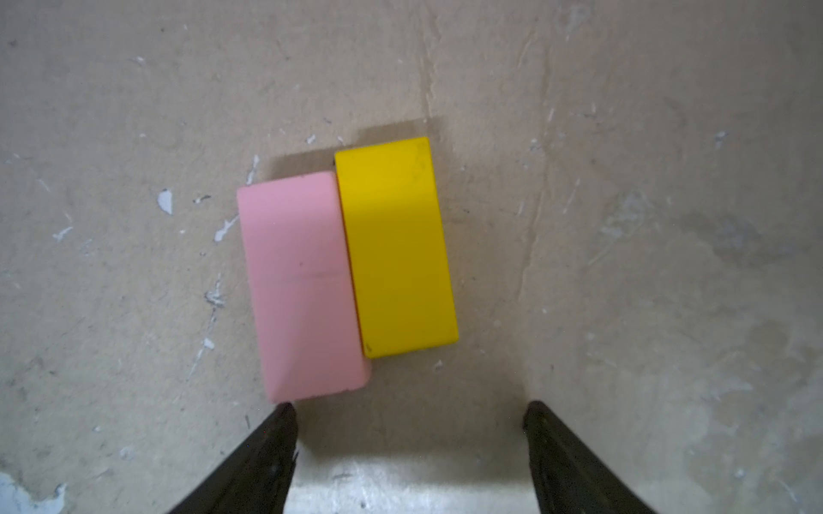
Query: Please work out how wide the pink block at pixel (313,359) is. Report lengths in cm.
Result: 2.9 centimetres
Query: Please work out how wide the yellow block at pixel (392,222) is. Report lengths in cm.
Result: 2.8 centimetres
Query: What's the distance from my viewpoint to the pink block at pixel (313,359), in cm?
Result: 8.5 centimetres
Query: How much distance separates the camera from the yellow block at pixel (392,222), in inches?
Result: 3.4 inches
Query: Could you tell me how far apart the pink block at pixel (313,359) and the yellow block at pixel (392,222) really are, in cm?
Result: 4.4 centimetres
